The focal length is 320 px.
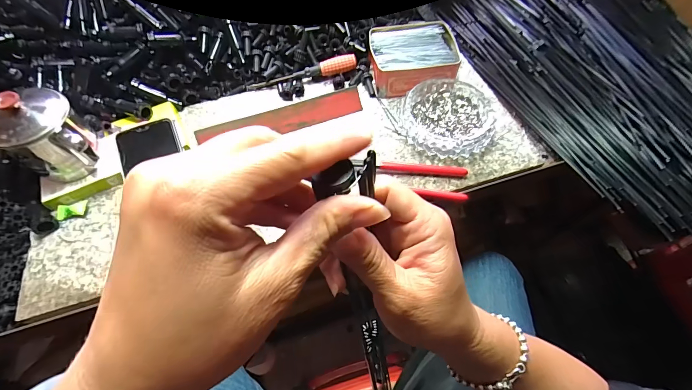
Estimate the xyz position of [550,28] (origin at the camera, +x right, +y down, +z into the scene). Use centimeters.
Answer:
(32.7, -26.7, 51.7)

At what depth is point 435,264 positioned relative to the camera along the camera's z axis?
17.0 centimetres

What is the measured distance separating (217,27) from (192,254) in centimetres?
52.4

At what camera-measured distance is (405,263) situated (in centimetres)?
17.7

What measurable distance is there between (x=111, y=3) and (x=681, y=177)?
78.1 centimetres

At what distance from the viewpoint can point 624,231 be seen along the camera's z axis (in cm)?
110.1

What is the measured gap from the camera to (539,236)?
107.9 cm

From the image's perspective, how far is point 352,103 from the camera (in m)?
0.469

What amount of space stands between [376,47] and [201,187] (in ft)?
1.464

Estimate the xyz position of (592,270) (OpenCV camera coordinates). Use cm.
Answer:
(74.2, 22.7, 97.0)

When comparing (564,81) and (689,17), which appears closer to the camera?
(564,81)

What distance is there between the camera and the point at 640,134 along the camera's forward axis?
16.19 inches

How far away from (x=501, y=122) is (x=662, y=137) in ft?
0.605

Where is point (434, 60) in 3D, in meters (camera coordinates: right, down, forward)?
(0.130, -0.198, 0.474)

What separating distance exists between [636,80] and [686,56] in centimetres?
9.3

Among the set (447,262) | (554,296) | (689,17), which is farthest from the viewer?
(554,296)

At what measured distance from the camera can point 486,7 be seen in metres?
0.577

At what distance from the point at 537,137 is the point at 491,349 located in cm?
38.1

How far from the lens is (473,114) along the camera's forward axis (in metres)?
0.448

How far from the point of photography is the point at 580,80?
0.472m

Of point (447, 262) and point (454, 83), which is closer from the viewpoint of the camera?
point (447, 262)

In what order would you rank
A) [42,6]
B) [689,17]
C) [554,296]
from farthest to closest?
[554,296] → [689,17] → [42,6]
